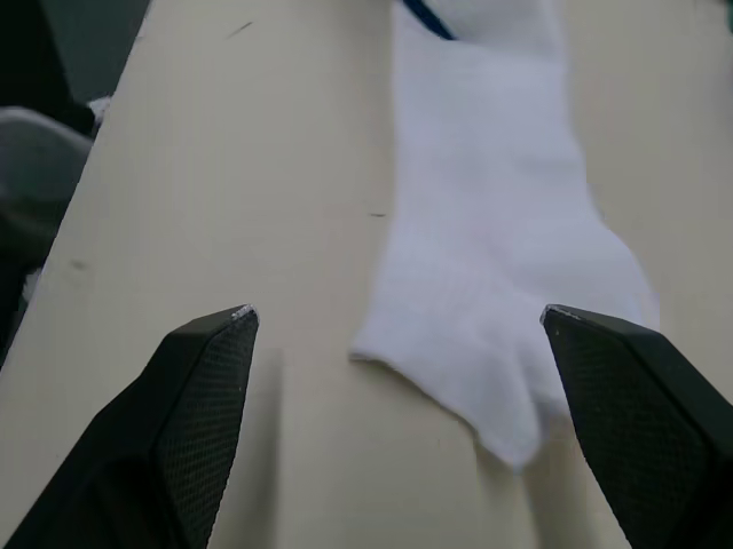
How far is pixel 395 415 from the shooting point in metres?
0.12

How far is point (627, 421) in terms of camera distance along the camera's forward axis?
7.1cm

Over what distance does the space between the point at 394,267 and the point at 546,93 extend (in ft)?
0.40

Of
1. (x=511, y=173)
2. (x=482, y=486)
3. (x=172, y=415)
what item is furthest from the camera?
(x=511, y=173)

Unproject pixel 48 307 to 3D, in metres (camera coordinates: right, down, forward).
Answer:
(-0.091, 0.010, 0.127)

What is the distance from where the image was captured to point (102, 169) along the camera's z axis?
155 mm

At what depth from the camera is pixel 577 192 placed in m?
0.16

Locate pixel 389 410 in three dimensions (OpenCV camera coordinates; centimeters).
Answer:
(0.7, 3.6, 11.6)

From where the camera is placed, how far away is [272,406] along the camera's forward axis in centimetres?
11.5

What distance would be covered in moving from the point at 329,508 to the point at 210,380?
0.176ft

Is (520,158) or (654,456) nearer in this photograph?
(654,456)

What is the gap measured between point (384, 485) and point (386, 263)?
0.06m

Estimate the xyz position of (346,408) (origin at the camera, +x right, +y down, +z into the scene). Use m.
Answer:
(-0.005, 0.035, 0.116)

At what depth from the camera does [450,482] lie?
0.357 feet

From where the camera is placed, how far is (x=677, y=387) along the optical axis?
0.06m

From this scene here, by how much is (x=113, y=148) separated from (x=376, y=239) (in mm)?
103

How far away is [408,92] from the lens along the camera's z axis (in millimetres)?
187

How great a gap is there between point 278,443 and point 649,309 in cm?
11.8

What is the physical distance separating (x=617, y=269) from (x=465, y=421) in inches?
2.90

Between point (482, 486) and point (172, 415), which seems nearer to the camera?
point (172, 415)

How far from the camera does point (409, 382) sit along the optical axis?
0.12 metres

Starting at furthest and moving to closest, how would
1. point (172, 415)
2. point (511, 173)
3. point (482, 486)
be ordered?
point (511, 173) > point (482, 486) > point (172, 415)

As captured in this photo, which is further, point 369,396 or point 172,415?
point 369,396
